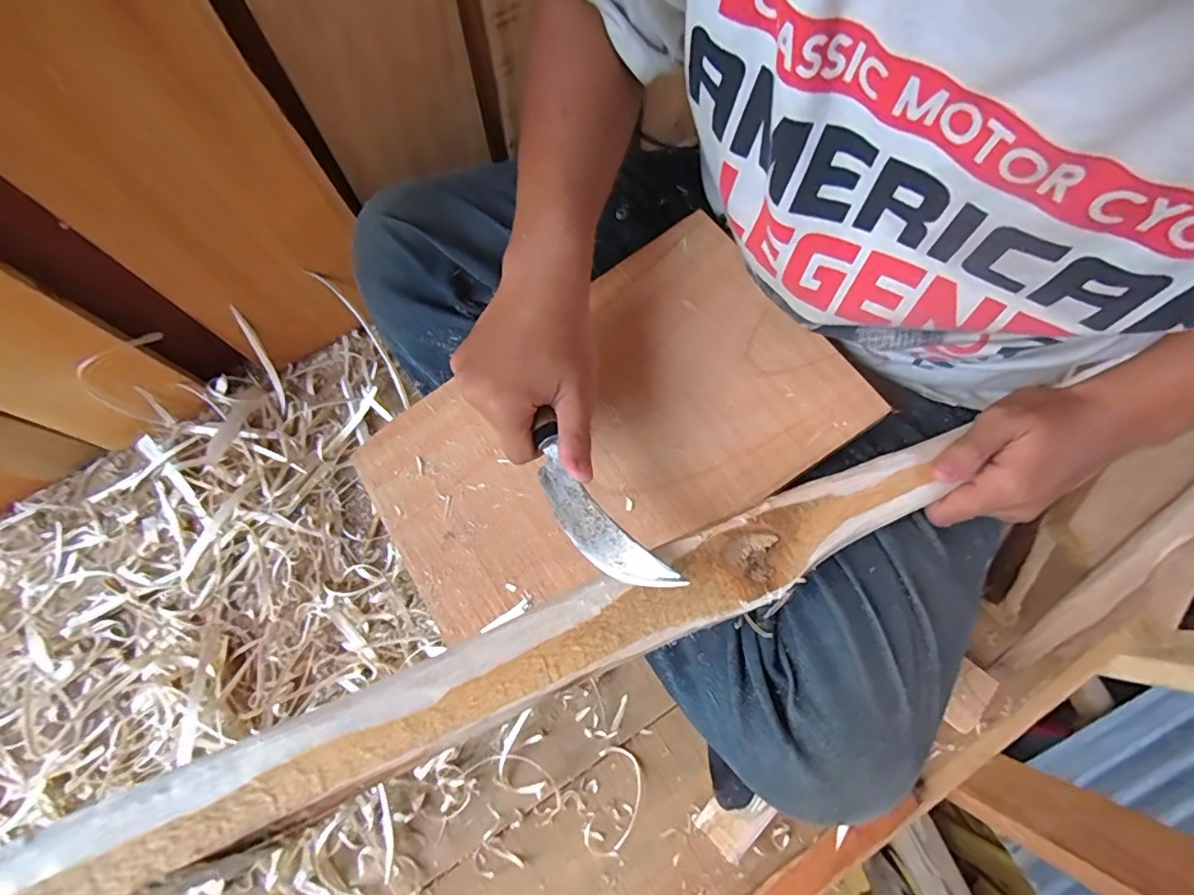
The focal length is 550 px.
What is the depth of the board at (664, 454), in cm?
38.6
